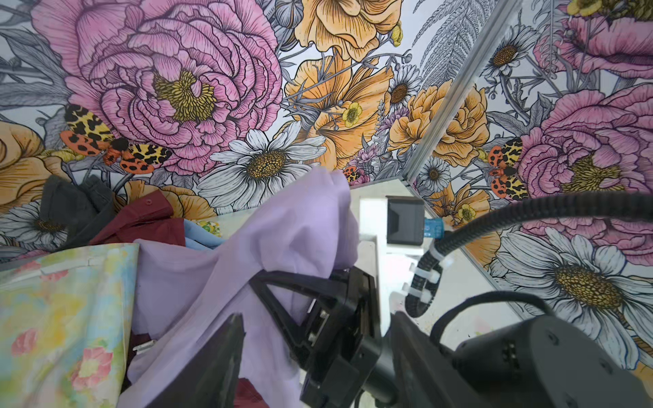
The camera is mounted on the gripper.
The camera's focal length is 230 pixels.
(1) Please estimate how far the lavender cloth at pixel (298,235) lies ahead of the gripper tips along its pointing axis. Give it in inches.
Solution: 3.5 inches
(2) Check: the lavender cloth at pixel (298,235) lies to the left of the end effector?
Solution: Yes
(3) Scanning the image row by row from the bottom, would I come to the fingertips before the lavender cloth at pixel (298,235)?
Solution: Yes
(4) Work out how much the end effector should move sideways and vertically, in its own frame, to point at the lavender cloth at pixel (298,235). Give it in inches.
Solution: 0.6 inches left and 0.8 inches down
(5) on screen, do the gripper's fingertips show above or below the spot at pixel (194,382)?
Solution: Above
